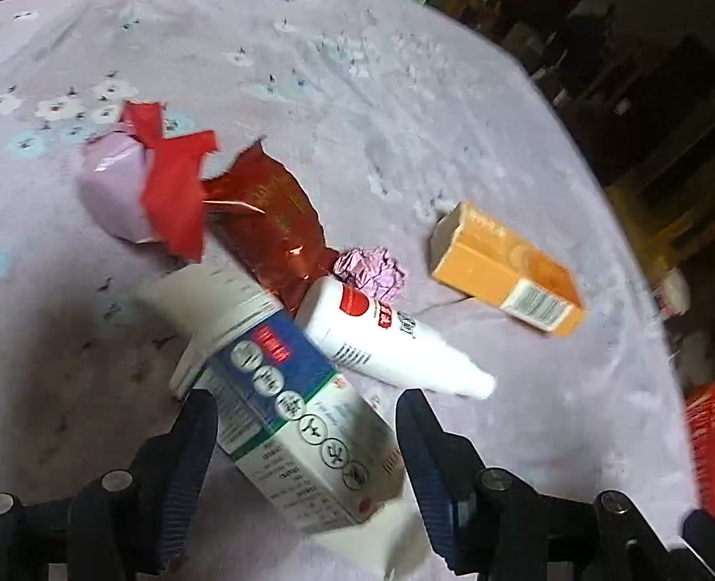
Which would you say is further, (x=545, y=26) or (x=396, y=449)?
(x=545, y=26)

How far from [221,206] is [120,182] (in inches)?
1.48

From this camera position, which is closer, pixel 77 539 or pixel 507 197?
pixel 77 539

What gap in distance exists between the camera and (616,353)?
305mm

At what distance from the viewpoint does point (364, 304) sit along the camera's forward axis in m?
0.161

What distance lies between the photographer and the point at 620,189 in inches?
74.72

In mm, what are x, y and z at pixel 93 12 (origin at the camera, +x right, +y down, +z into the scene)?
(-193, -215, 220)

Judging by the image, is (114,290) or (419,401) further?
(114,290)

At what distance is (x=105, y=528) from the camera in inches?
2.16

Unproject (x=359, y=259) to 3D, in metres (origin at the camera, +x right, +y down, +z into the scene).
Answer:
(0.001, -0.014, 0.191)

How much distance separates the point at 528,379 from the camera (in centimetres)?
23.4

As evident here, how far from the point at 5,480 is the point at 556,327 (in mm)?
288

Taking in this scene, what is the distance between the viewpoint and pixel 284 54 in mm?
290

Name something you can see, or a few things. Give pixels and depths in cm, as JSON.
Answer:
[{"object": "white spray bottle", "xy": [393, 342], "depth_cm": 16.3}, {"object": "red foil wrapper", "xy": [277, 219], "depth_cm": 15.3}, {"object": "orange box", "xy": [509, 274], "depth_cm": 22.7}, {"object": "crumpled pink ball", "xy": [372, 270], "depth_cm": 19.1}]

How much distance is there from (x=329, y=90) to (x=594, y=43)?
3.106 meters

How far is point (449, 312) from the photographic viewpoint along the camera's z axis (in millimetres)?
227

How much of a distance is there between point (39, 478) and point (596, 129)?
349.9 cm

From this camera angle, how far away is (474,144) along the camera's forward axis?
355mm
